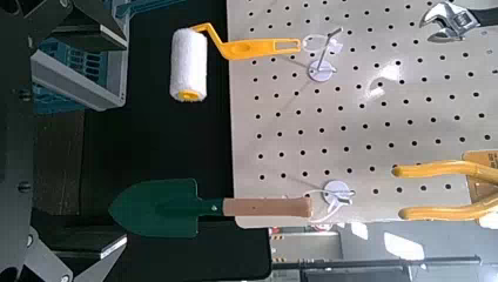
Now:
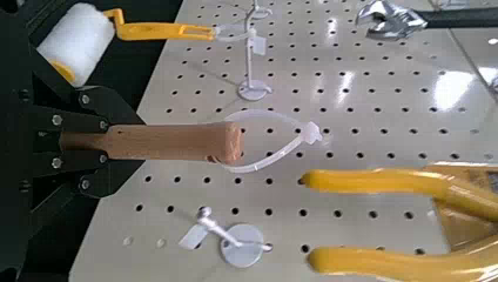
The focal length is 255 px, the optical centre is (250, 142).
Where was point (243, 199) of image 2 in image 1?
[331, 164]
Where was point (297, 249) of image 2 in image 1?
[371, 192]
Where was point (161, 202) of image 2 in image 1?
[275, 172]
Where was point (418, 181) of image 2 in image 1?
[459, 168]
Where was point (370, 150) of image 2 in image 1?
[418, 117]
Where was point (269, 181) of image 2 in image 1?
[346, 149]
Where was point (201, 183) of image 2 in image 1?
[299, 155]
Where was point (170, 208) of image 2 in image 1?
[283, 175]
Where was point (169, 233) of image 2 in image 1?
[287, 191]
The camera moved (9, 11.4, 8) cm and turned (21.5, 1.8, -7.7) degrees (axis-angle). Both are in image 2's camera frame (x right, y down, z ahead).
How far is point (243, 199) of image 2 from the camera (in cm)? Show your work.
In image 1: (331, 164)
Lens distortion: small
Without the rotation = (331, 164) rotated by (-21.5, -1.8, 7.7) degrees = (320, 280)
Disparity in y = 280 − 199 = 81 px
Pixels from centre = 280 − 142 = 138 px
Depth = (focal length × move down − pixels from centre × move ahead) ÷ disparity = (255 × 11.4 − 138 × 8) ÷ 81 = (2907 − 1104) ÷ 81 = 1803 ÷ 81 = 22.3 cm
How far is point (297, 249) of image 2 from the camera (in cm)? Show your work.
In image 1: (371, 192)
Lens distortion: small
Without the rotation = (371, 192) rotated by (-21.5, -1.8, 7.7) degrees = (366, 322)
Disparity in y = 322 − 249 = 73 px
Pixels from centre = 322 − 142 = 180 px
Depth = (focal length × move down − pixels from centre × move ahead) ÷ disparity = (255 × 11.4 − 180 × 8) ÷ 73 = (2907 − 1440) ÷ 73 = 1467 ÷ 73 = 20.1 cm
